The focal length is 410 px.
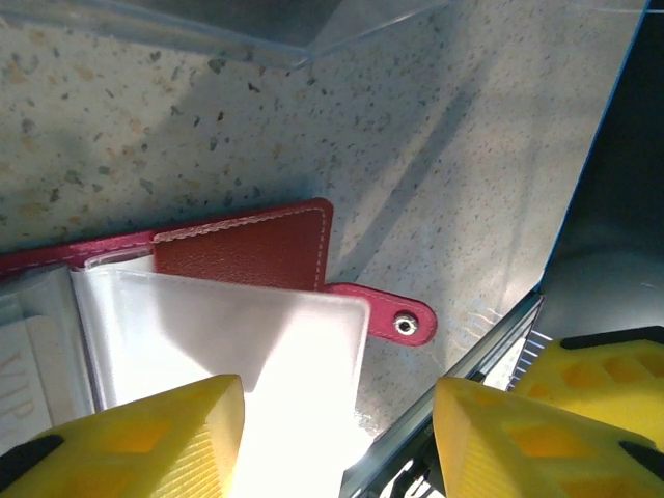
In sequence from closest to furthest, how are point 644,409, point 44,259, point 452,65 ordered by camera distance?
point 44,259 < point 644,409 < point 452,65

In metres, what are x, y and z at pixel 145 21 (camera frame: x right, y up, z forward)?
(-0.037, 0.046, 0.080)

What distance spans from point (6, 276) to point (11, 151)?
0.023 metres

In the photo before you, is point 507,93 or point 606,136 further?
point 606,136

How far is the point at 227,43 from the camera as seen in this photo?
0.095 meters

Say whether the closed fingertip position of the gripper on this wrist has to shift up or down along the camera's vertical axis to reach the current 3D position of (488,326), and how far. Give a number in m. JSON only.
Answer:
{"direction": "down", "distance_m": 0.044}

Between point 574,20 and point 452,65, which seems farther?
point 574,20

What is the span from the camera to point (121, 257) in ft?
0.293

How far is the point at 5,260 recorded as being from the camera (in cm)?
7.6

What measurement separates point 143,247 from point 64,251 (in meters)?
0.015

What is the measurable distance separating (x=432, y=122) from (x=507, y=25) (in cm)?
7.2

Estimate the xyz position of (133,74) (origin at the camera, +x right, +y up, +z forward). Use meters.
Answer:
(-0.041, 0.036, 0.082)

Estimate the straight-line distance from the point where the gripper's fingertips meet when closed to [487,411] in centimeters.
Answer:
3.5

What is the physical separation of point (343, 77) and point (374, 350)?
14.5 centimetres

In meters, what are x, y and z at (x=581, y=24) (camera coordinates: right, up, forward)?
(0.172, 0.155, 0.276)

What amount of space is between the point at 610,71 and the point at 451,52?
331 mm

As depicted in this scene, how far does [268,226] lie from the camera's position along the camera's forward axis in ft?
0.379

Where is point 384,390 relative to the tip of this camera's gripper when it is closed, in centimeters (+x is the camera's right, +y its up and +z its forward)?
(3.2, -5.5, 16.1)

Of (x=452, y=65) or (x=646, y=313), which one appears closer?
(x=452, y=65)

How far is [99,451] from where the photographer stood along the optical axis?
0.061 m

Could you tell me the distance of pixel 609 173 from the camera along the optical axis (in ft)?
1.603

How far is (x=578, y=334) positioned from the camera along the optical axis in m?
0.564

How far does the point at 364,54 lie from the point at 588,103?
1.125ft

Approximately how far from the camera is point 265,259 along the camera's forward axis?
0.120 m

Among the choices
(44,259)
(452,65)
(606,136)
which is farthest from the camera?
(606,136)

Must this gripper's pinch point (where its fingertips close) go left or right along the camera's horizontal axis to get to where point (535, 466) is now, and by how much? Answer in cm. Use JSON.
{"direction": "right", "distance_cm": 2.7}

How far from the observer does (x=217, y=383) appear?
0.272ft
